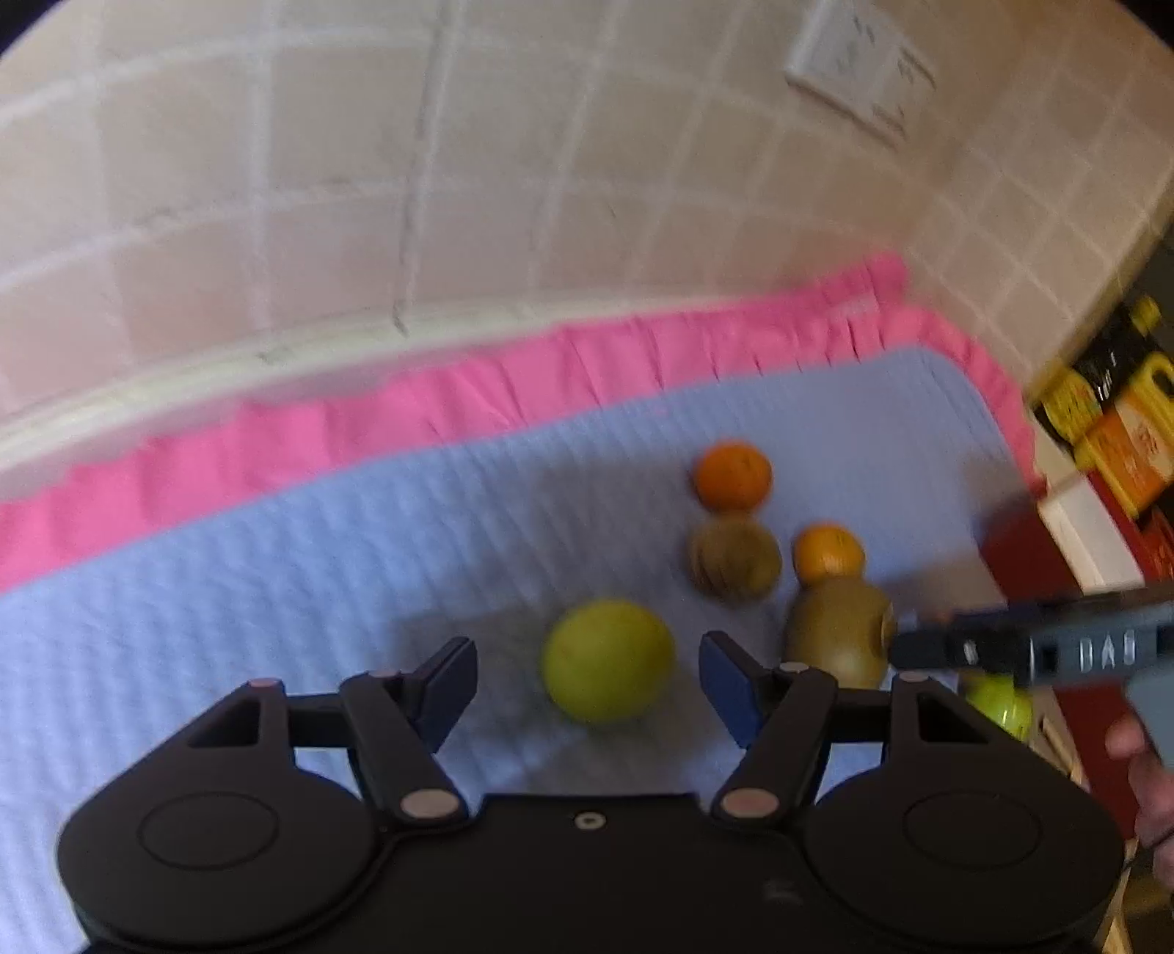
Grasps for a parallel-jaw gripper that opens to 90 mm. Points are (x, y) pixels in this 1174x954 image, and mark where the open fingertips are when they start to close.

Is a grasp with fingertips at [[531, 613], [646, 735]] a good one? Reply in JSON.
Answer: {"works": true}

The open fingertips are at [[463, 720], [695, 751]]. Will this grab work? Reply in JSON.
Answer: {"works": false, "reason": "slips"}

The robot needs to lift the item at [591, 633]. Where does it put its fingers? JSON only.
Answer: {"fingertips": [[538, 606], [643, 740]]}

